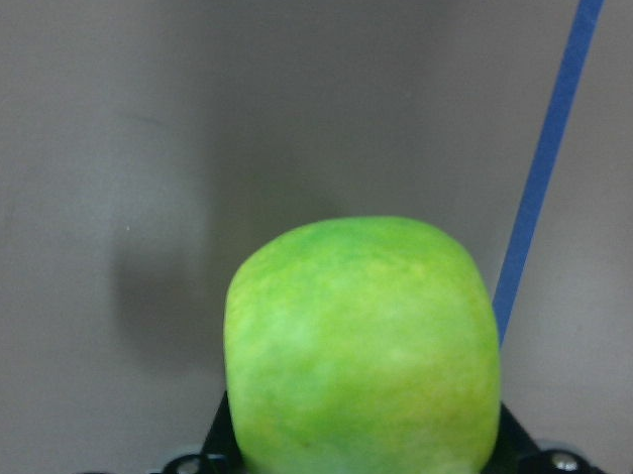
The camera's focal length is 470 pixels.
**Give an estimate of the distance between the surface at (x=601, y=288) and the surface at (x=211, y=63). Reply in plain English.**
18.3 cm or so.

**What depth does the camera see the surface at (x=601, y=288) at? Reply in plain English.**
20.2 cm, roughly.

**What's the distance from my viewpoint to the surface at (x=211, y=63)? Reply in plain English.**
14.6 cm.

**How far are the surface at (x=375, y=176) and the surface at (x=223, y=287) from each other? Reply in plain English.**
My estimate is 6.6 cm.

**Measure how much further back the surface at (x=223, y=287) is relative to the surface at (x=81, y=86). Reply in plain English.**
The surface at (x=223, y=287) sits 2.5 cm further back.

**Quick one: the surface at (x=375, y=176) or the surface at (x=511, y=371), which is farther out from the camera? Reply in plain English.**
The surface at (x=511, y=371) is deeper.

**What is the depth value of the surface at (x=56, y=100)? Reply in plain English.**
I'd say 13.9 cm.

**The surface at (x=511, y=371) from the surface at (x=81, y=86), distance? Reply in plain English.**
Roughly 19.6 cm in a straight line.

